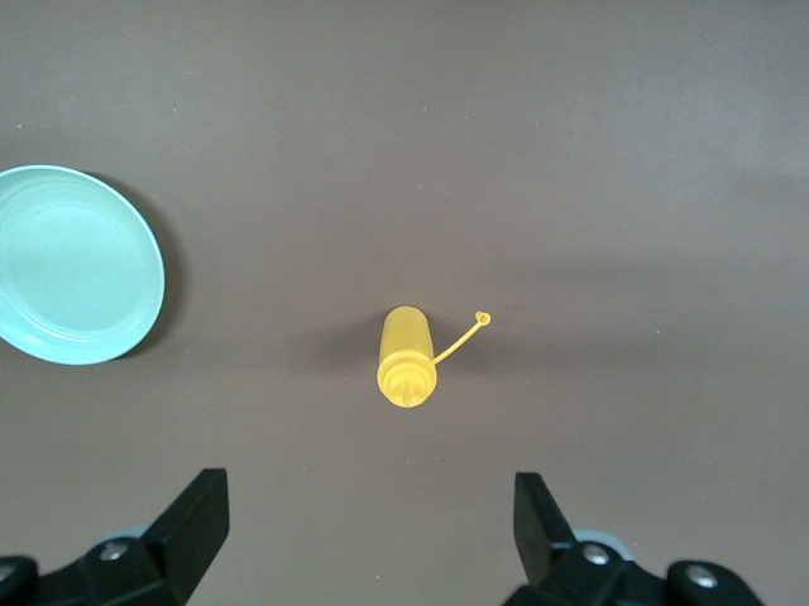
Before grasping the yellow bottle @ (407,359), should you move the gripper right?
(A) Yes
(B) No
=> A
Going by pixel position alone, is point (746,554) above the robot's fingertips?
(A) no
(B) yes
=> A
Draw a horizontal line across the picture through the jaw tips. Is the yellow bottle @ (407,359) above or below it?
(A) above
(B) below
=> A
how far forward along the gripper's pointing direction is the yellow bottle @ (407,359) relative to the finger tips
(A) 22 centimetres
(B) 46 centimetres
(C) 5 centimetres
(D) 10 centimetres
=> A
